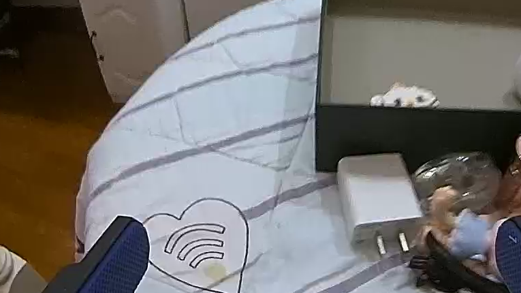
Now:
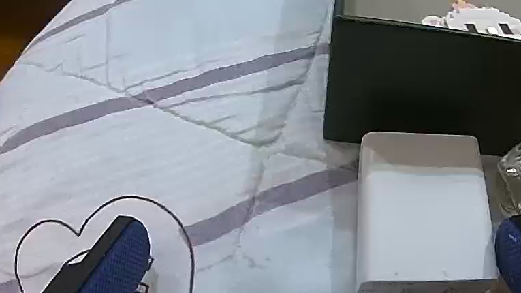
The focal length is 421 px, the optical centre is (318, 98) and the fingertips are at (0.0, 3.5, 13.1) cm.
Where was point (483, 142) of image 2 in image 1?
[411, 163]
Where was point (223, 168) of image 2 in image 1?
[259, 182]
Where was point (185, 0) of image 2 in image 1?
[224, 89]
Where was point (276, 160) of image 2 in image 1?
[288, 177]
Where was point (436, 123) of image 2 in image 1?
[385, 151]
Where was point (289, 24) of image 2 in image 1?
[291, 103]
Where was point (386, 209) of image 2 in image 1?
[358, 193]
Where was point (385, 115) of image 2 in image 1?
[352, 149]
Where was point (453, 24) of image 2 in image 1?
[388, 100]
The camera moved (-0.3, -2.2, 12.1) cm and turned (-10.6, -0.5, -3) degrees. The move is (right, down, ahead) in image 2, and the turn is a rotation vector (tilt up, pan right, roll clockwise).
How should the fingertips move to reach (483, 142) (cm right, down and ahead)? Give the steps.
Match in image 1: (411, 163)
Lens distortion: too large to triangulate
Depth ≈ 14.1 cm
Right of the camera ≈ 5.9 cm
Down from the camera ≈ 1.5 cm
From the fingertips = (right, down, depth) − fingertips = (5.9, 1.5, 14.1) − (0.0, 3.5, 13.1) = (5.9, -2.0, 1.0) cm
Between the fingers? no
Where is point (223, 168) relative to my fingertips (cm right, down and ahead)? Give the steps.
Match in image 1: (259, 182)
Lens distortion: small
Corrected for the turn = (259, 182) rotated by (10.6, 0.5, 3) degrees = (262, 100)
Parallax in y = 100 − 168 = -68 px
Pixels from centre = 100 − 98 = 2 px
Depth = (focal length × move down − pixels from centre × move ahead) / parallax = (421 × (-2.2) − 2 × 12.1) / (-68) = (-926.2 − 24.2) / (-68) = -950.4 / (-68) = 14.0 cm
Right of the camera ≈ -3.3 cm
Down from the camera ≈ 2.4 cm
From the fingertips = (right, down, depth) − fingertips = (-3.3, 2.4, 14.0) − (0.0, 3.5, 13.1) = (-3.3, -1.1, 0.9) cm
Between the fingers? maybe
